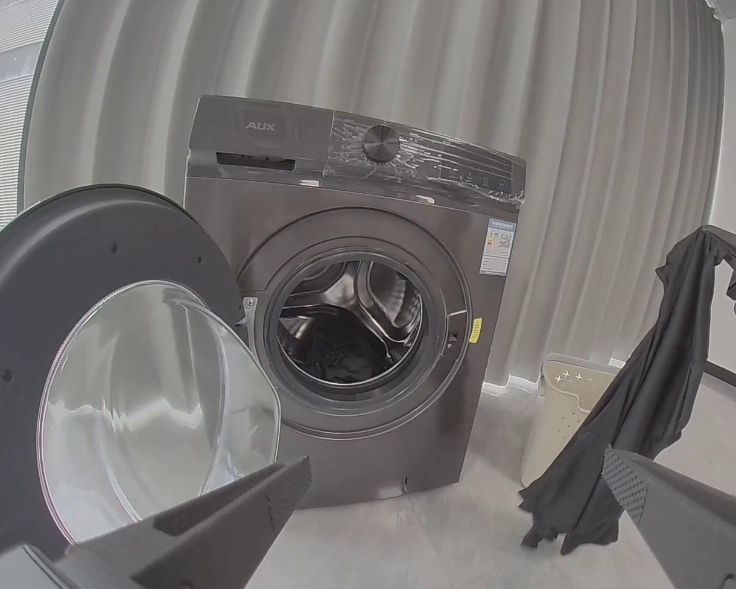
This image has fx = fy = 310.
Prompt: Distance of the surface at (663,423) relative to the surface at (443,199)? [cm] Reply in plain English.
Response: The surface at (663,423) lies at a distance from the surface at (443,199) of about 49.4 cm.

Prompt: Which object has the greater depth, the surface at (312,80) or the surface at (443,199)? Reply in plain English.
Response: Depth comparison of the surface at (312,80) and the surface at (443,199): the farther is the surface at (312,80).

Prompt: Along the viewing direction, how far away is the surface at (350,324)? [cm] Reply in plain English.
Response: Relative to the camera, the surface at (350,324) sits at a depth of 86.7 cm.

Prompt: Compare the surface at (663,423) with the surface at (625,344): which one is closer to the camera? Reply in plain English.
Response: Comparing the surface at (663,423) with the surface at (625,344), the nearer to the camera is the surface at (663,423).

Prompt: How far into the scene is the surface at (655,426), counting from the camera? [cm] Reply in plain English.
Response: The surface at (655,426) has a depth from the camera of 28.8 cm.

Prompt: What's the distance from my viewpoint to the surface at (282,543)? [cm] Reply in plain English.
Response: In this image, the depth of the surface at (282,543) is roughly 58.4 cm.

